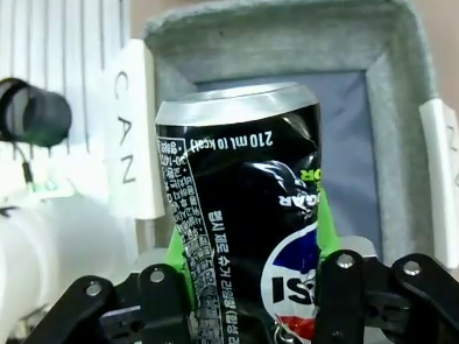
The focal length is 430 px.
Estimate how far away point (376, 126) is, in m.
0.381
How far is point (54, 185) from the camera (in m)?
0.509
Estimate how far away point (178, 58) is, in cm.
37.4
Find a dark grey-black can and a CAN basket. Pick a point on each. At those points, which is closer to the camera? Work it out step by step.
Dark grey-black can: pixel (244, 208), depth ≈ 10.9 cm
CAN basket: pixel (403, 72), depth ≈ 34.5 cm
Depths: 10.9 < 34.5
Answer: dark grey-black can
